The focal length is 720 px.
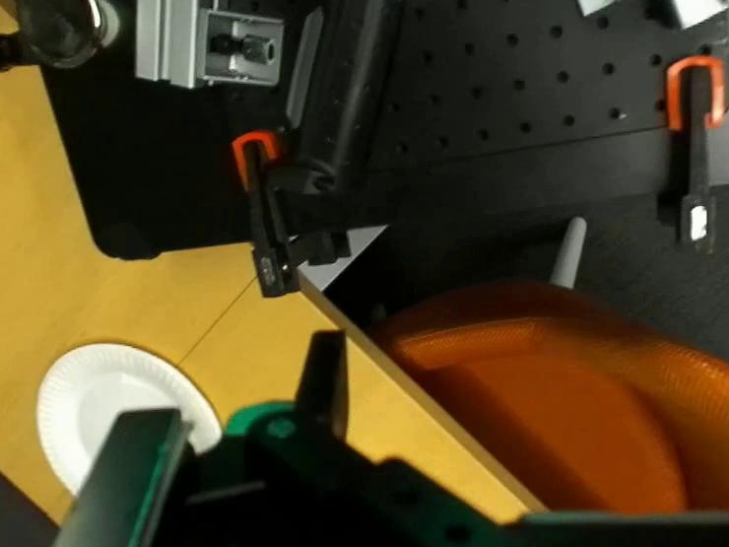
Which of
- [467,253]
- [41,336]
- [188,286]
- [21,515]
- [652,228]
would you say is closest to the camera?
[188,286]

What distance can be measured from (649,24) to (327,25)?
0.565ft

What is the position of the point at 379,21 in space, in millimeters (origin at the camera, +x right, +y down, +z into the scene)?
(9, -137, 394)

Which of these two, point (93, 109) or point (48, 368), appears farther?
point (48, 368)

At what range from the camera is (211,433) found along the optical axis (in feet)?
2.48

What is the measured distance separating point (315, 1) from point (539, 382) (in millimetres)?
600

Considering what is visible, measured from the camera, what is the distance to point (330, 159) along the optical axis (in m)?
0.41

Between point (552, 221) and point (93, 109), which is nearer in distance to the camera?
point (93, 109)

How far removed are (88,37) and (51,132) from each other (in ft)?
1.04

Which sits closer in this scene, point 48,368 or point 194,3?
point 194,3

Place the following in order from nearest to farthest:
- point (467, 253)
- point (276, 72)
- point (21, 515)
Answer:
1. point (276, 72)
2. point (21, 515)
3. point (467, 253)

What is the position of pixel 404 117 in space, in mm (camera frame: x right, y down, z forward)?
(24, -94, 434)

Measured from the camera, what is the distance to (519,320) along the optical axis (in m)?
0.71

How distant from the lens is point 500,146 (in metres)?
0.42

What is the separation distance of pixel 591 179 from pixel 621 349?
0.24 metres

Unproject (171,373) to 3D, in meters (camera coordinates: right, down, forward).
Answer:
(-0.193, 0.101, 0.746)

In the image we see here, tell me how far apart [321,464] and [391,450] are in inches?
24.70

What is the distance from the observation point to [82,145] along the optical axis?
52.8cm

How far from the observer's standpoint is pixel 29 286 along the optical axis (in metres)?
0.78

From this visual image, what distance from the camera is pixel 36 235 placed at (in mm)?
756

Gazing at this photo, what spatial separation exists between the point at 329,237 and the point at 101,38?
186mm

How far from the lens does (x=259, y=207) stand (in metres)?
0.45

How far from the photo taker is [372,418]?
2.315 feet
